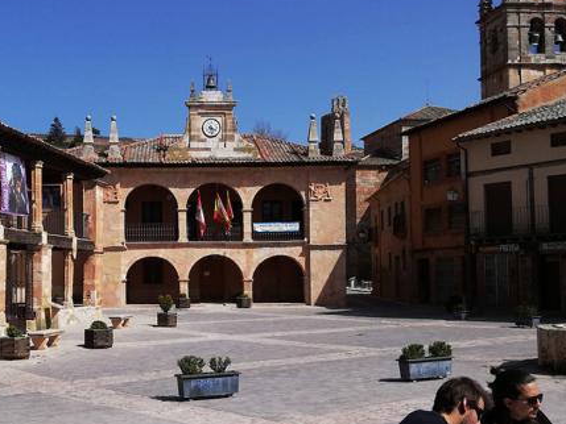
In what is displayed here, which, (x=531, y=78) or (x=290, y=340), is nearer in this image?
(x=290, y=340)

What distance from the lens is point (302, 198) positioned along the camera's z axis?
45143 mm

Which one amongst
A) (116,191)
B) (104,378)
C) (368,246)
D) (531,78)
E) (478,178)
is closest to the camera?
(104,378)

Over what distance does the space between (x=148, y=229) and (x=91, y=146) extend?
5621 mm

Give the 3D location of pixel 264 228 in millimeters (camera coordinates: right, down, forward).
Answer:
(-1003, 889, 45568)

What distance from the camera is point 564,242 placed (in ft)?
110

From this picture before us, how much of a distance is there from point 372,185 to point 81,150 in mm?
27737

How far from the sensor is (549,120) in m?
33.6

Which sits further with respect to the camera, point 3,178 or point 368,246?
point 368,246

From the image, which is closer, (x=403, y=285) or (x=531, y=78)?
(x=403, y=285)

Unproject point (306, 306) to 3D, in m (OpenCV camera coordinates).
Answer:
(1.25, 4.99, 44.86)

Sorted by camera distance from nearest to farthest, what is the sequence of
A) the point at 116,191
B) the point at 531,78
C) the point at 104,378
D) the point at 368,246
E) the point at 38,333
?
1. the point at 104,378
2. the point at 38,333
3. the point at 116,191
4. the point at 531,78
5. the point at 368,246

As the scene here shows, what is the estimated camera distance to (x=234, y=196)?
48.0 m

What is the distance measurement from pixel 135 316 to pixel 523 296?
55.3 feet

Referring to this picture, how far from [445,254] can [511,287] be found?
227 inches

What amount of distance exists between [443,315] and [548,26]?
30498mm

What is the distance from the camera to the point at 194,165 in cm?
4493

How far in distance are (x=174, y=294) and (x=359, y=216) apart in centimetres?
2601

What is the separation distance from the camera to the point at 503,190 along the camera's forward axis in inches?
1438

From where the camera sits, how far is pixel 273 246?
45175 mm

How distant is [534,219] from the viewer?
34974 mm

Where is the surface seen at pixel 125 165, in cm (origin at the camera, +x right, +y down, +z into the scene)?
(-842, -251, 4483)

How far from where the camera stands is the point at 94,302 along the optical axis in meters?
35.1
